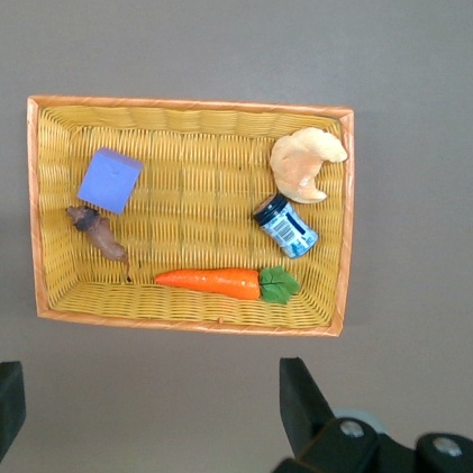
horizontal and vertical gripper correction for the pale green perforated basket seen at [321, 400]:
Not visible
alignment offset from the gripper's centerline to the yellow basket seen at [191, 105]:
Right: 25 mm, up: 138 mm
